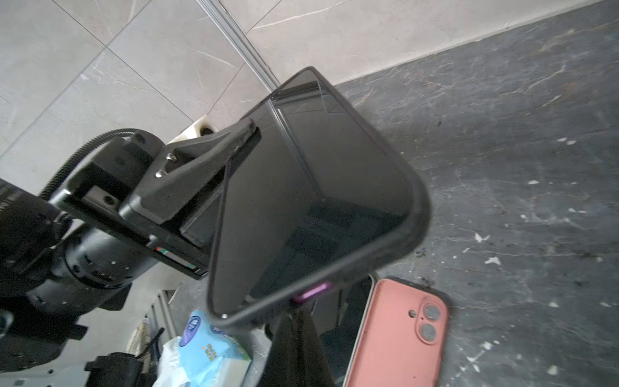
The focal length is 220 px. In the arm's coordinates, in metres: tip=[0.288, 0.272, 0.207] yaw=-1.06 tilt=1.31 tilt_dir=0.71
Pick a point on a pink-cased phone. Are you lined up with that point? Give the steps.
Pink-cased phone: pixel (396, 359)
Going straight down, the gripper lands at: (422, 374)
Gap right in the image ≈ -0.020 m
Gap up in the image ≈ 0.013 m
Image right, in the arm's axes = (cos(yaw), sin(yaw)) = (cos(-1.06), sin(-1.06)) = (0.489, -0.872)
Image up, in the arm's axes = (-sin(yaw), cos(yaw)) = (0.872, 0.489)
Move = gap right × image right + gap up × image up = -0.020 × (0.489, -0.872) + 0.013 × (0.872, 0.489) = (0.002, 0.024) m
Goal = tip + move = (0.288, 0.272) + (0.002, 0.024) = (0.290, 0.296) m
Distance to move = √(0.002² + 0.024²) = 0.024 m
Lined up (within 0.02 m)? 0.024 ≥ 0.02, so no
